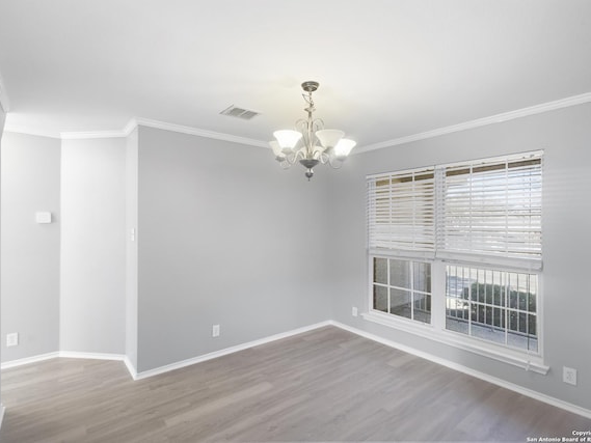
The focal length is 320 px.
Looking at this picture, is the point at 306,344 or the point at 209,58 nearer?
the point at 209,58

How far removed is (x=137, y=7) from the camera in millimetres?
1485

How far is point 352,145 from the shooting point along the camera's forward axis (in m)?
2.37

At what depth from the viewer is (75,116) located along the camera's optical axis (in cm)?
297

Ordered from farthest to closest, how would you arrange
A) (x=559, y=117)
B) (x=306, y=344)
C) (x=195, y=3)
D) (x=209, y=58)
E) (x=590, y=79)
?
(x=306, y=344) > (x=559, y=117) > (x=590, y=79) > (x=209, y=58) > (x=195, y=3)

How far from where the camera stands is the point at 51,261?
3.48 metres

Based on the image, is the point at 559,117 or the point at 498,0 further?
the point at 559,117

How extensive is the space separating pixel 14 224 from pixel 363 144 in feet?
13.3

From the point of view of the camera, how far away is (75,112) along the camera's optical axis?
2858 millimetres

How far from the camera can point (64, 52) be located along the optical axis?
1853mm

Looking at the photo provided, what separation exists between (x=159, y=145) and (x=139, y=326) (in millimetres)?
1806

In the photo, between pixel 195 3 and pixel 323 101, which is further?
pixel 323 101

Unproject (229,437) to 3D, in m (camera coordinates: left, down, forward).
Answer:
(0.48, 1.56, 2.28)

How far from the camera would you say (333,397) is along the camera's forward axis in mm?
2816

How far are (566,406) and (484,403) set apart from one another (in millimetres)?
623

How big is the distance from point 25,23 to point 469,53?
2456 mm

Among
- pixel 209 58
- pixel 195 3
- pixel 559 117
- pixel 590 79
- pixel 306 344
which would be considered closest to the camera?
pixel 195 3

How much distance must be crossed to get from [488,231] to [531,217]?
1.19 feet

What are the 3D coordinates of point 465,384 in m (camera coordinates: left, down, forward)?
(-1.60, 1.54, 3.06)

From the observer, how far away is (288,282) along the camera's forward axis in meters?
4.29

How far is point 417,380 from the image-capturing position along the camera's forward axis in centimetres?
314

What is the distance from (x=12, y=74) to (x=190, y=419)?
282 centimetres

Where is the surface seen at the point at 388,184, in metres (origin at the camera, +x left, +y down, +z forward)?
(-1.16, -0.47, 4.04)
